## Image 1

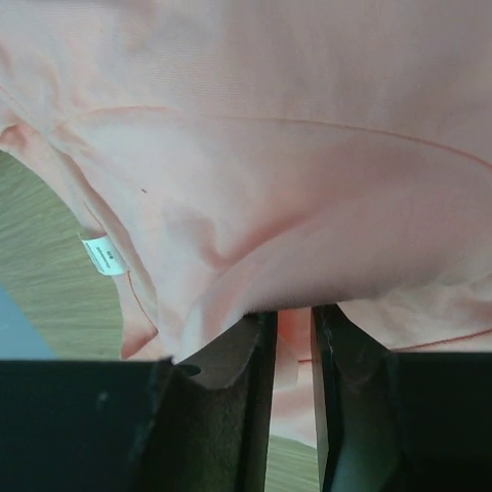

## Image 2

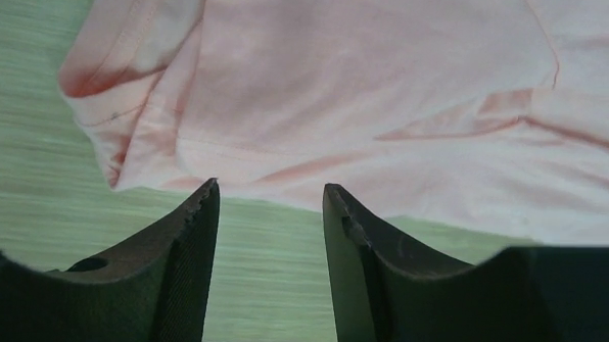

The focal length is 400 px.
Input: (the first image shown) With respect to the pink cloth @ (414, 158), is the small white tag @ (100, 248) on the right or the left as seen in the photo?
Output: left
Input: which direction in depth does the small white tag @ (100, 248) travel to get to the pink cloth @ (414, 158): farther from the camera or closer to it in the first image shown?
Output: closer
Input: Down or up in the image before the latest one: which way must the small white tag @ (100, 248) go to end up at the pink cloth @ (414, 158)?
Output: up
